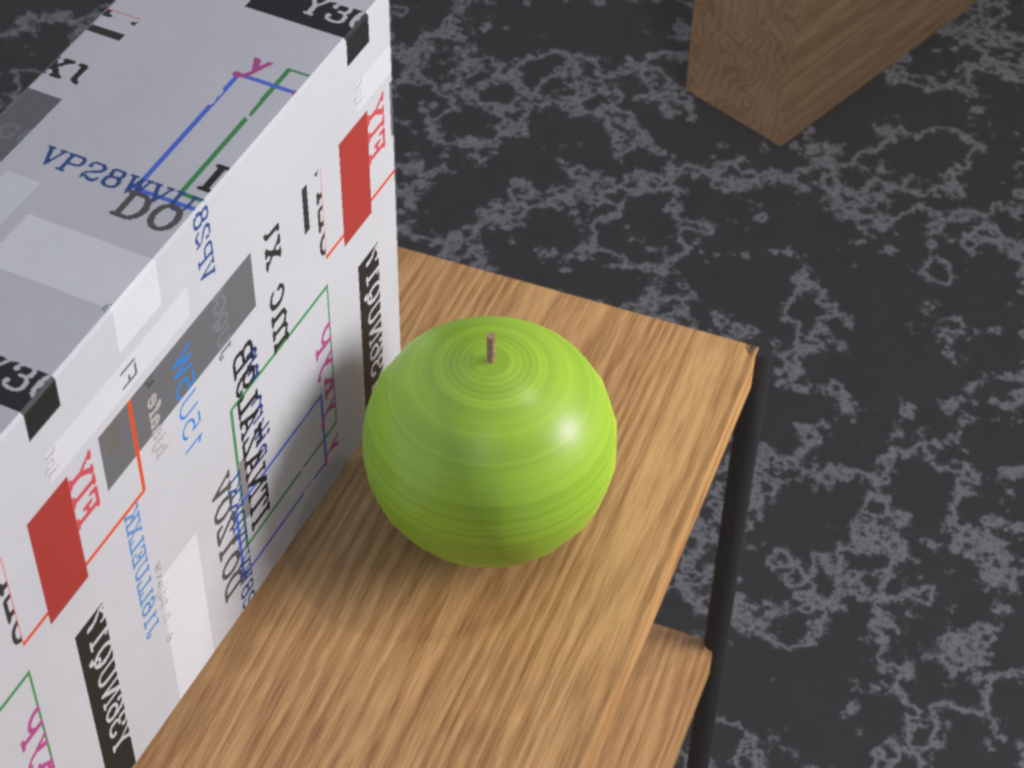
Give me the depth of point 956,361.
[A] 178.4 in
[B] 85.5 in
[B]
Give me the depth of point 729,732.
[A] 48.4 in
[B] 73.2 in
[B]
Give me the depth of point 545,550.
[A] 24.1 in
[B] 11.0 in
[A]
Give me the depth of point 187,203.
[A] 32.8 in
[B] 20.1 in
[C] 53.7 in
[B]
